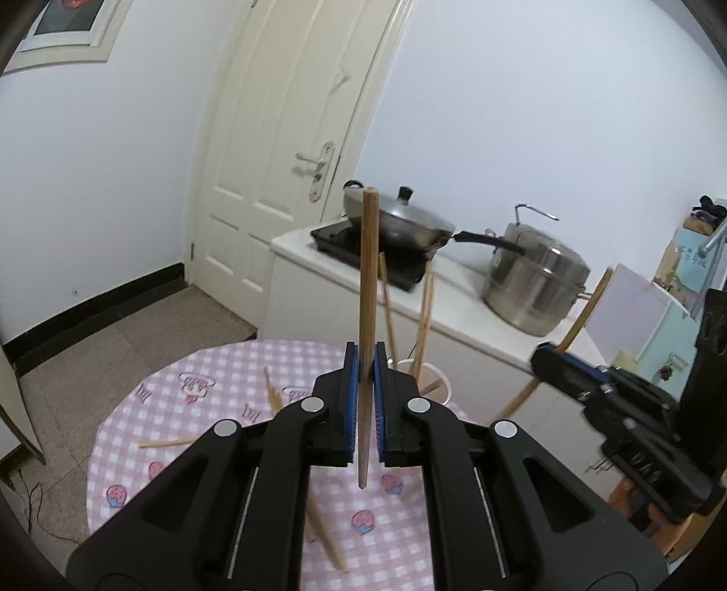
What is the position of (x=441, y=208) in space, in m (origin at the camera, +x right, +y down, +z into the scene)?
(0.267, -0.253, 0.945)

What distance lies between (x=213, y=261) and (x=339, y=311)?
1.168 meters

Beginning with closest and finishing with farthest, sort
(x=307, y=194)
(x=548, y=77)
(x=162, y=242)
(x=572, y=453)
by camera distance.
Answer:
(x=572, y=453), (x=548, y=77), (x=307, y=194), (x=162, y=242)

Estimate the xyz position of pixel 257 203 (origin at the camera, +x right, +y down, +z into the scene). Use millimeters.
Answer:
(-504, -359, 1209)

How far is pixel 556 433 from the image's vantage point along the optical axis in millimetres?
517

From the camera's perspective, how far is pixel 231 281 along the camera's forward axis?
1425 mm

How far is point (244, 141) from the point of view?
1133 millimetres

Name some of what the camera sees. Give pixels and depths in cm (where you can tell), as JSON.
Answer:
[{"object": "cup", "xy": [439, 380], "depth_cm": 33.5}, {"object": "chopstick", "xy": [368, 291]}, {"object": "desk", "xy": [173, 409], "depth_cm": 26.3}]

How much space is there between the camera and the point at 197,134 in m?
1.201

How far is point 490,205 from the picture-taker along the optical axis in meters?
0.881

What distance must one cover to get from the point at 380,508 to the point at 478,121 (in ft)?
3.434

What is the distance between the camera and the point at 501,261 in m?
0.665

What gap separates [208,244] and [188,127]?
2.262 feet

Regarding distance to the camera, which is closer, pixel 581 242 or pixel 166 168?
pixel 581 242

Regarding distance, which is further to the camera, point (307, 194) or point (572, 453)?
point (307, 194)

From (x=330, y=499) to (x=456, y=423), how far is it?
0.274 meters

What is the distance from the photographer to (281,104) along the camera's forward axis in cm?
101.3

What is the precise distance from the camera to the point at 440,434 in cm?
6.5
